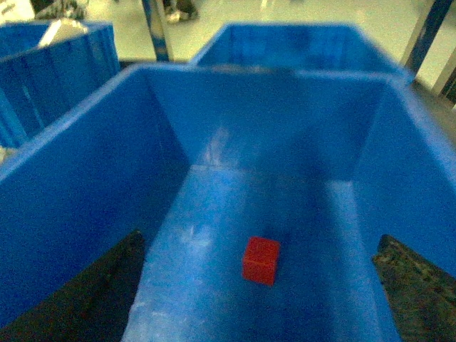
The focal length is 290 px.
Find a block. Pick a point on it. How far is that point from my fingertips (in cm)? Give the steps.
Where the fingertips would meet: at (260, 240), depth ~ 10.1 cm
Block: at (261, 261), depth ~ 30.1 cm
Ahead = object depth - fingertip depth = 30.1 - 10.1 = 20.0 cm
Right of the fingertips ~ 1.8 cm
Down from the fingertips ~ 6.7 cm
Total distance = sqrt(ahead**2 + right**2 + down**2) = sqrt(20.0**2 + 1.8**2 + 6.7**2) = 21.2 cm
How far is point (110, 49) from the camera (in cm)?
77.8
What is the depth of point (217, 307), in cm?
30.7
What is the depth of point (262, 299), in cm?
31.3
